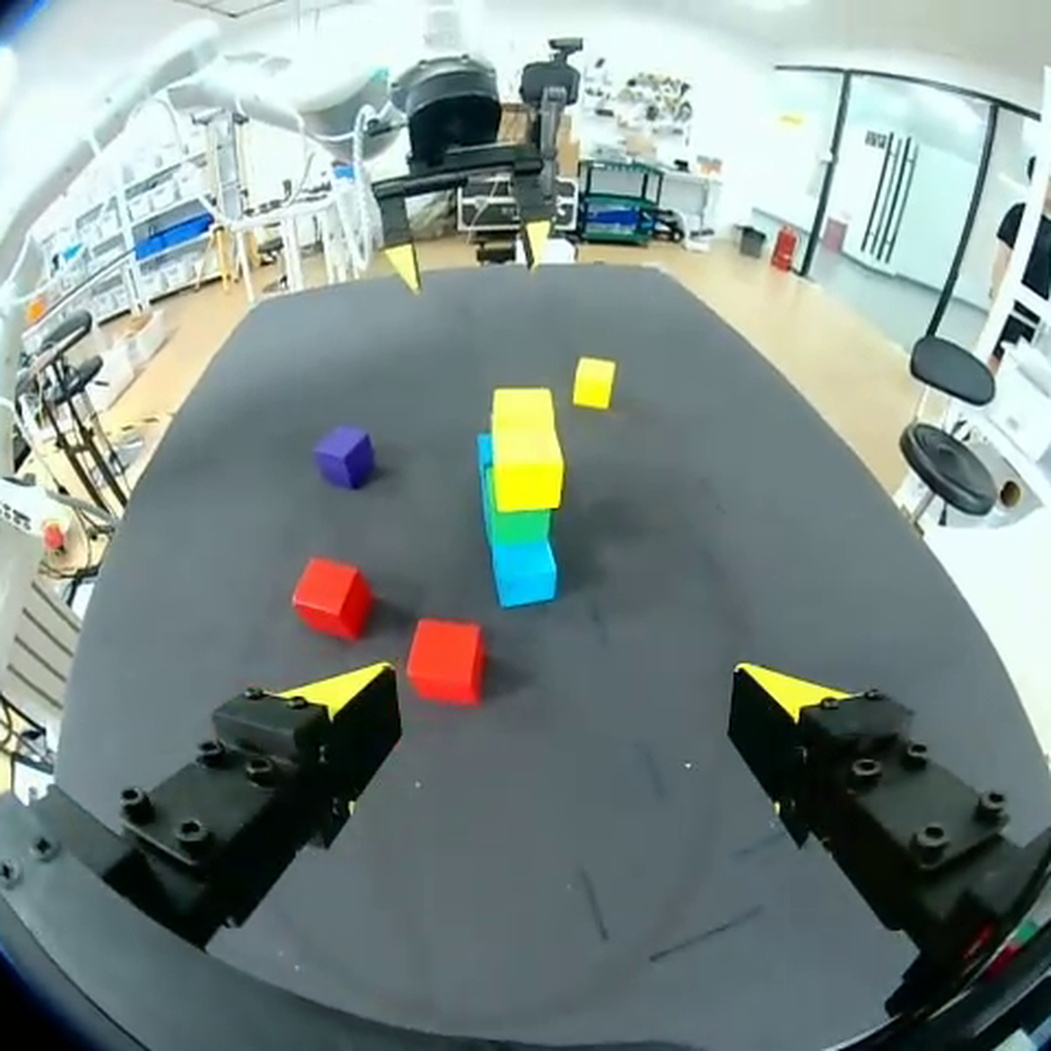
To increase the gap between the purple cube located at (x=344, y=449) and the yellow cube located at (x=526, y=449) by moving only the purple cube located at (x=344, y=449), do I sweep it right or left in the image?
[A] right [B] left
B
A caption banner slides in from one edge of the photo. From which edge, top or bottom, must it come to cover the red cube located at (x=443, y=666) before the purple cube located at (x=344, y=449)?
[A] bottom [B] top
A
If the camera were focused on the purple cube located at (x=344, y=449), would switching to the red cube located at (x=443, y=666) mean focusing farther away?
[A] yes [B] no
B
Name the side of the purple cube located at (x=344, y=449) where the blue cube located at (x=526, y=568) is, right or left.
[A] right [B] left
A
